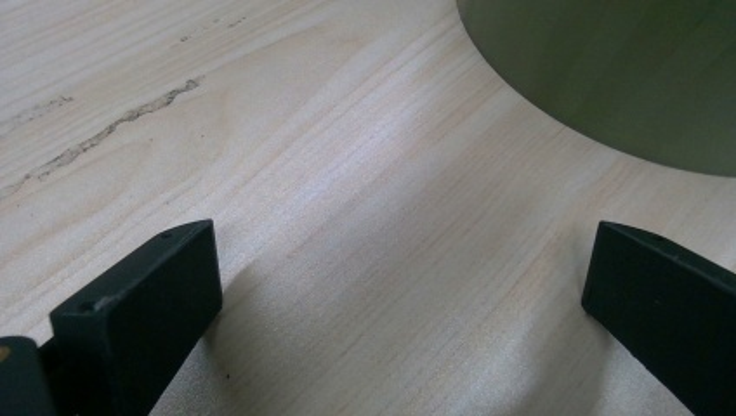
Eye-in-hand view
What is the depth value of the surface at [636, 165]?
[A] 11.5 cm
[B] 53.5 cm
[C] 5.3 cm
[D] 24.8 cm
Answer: [A]
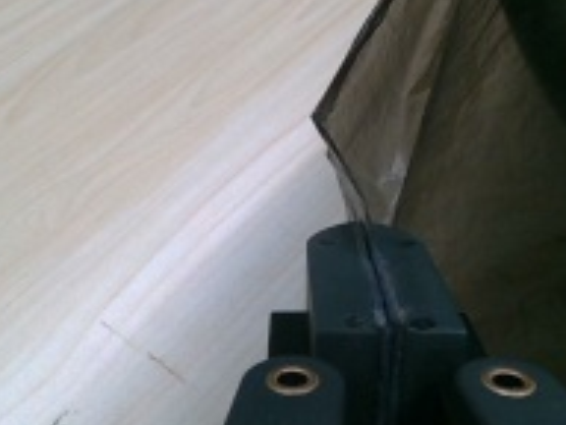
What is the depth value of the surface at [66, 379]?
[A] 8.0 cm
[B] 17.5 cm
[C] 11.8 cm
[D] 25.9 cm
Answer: [D]
